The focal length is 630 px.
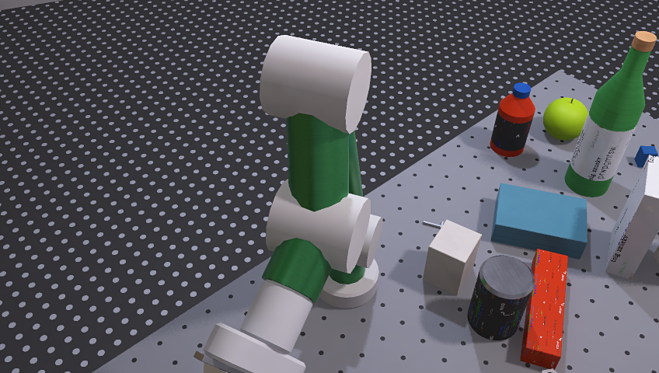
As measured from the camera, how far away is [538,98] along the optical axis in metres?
1.317

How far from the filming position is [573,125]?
1.169 m

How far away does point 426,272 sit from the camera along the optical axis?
37.90 inches

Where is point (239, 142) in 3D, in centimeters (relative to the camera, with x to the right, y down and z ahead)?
(-33.6, -16.5, 235.0)

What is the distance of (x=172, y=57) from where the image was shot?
9.027 feet

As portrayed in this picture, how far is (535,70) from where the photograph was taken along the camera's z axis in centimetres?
270.1

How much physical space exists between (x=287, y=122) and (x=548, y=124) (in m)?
0.766

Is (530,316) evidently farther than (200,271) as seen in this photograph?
No

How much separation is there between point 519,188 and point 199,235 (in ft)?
4.009

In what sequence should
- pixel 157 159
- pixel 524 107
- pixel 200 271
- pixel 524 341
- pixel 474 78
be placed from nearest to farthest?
pixel 524 341
pixel 524 107
pixel 200 271
pixel 157 159
pixel 474 78

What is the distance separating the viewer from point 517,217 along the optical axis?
1017 millimetres

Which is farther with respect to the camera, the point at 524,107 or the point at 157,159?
the point at 157,159

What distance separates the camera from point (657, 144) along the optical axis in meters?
1.214

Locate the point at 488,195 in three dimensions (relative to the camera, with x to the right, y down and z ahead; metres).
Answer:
(0.282, 0.016, 1.112)

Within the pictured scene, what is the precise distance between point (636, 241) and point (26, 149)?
2.108 m

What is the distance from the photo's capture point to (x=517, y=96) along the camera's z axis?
1.110 metres

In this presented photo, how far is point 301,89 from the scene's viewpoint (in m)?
0.546

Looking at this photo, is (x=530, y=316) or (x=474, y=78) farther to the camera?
(x=474, y=78)

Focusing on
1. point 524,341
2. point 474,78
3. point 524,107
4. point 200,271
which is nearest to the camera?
point 524,341

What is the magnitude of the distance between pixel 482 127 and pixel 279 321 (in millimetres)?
803

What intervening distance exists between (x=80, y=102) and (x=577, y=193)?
80.50 inches

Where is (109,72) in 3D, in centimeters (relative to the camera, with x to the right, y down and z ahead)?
(-93.4, -48.5, 266.9)

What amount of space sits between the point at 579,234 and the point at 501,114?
266mm
